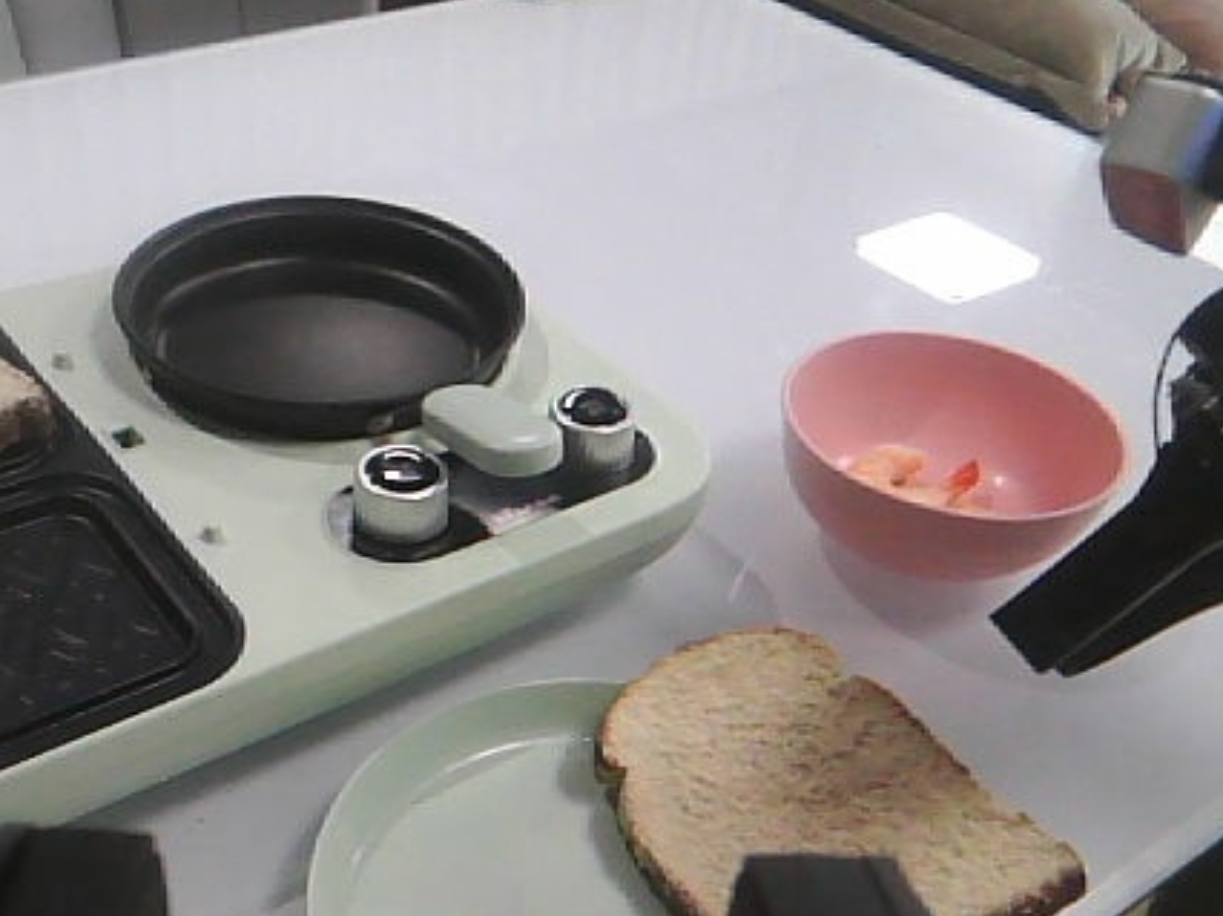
the pink bowl est. width = 13 centimeters.
